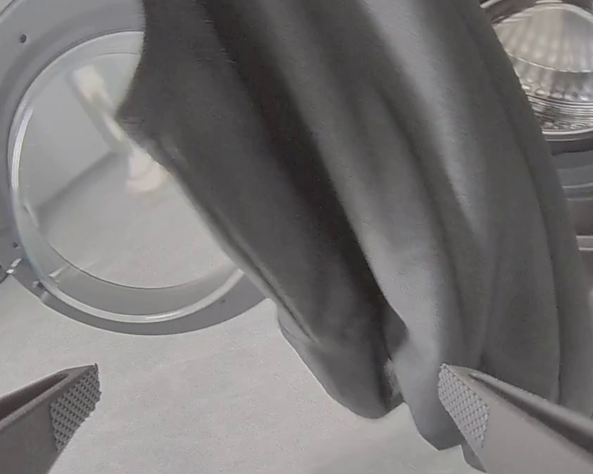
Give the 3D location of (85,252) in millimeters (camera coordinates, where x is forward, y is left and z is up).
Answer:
(384, 244, -23)

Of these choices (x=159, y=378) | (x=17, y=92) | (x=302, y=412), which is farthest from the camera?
(x=159, y=378)

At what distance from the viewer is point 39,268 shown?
37.6cm

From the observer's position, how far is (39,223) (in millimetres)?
349

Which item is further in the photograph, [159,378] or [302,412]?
[159,378]

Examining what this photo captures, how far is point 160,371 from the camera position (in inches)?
32.11

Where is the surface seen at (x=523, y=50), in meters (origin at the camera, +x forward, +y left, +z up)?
(0.458, -0.348, 0.266)

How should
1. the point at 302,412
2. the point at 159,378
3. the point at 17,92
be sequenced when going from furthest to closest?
1. the point at 159,378
2. the point at 302,412
3. the point at 17,92

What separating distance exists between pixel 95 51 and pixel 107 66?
2.0cm

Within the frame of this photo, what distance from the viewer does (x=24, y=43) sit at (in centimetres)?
26.0

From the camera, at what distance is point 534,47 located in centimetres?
44.3

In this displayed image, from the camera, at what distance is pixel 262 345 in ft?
2.472

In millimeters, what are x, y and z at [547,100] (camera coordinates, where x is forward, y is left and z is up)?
(460, -377, 188)

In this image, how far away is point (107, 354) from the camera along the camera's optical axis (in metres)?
0.957

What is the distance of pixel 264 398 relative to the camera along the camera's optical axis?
0.648 meters

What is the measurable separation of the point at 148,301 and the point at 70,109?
229 mm

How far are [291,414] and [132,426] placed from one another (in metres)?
0.376

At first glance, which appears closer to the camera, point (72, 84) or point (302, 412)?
point (72, 84)

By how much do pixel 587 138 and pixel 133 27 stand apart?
45.2cm

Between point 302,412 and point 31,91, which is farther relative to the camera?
point 302,412

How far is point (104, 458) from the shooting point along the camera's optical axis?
66.2 cm

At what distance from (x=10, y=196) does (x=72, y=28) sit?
19.6cm

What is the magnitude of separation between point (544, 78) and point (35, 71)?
651mm
